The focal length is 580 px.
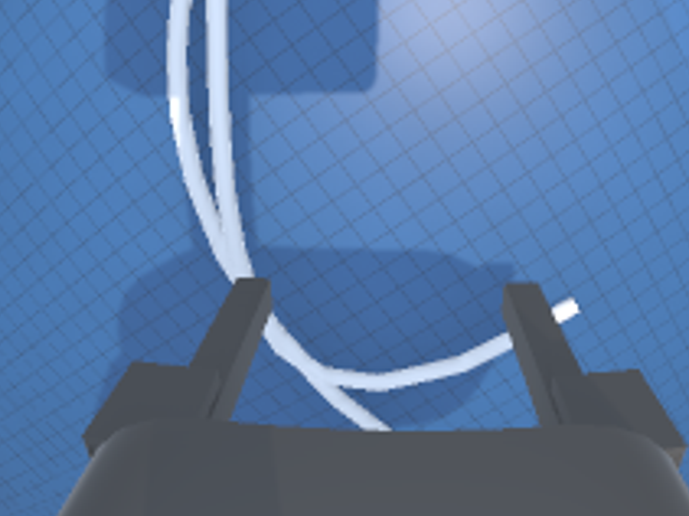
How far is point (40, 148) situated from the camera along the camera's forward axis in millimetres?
186

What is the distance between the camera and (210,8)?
158mm

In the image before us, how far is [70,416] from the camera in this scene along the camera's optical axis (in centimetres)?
23.5

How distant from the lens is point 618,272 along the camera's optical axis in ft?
0.634

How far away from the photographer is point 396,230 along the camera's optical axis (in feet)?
0.623

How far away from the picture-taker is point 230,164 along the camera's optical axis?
0.179 m

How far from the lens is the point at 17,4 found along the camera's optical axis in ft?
0.541

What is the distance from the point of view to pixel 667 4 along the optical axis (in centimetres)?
15.4

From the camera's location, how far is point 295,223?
19.1cm

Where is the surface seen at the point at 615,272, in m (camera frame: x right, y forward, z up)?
(0.096, 0.193, -0.008)
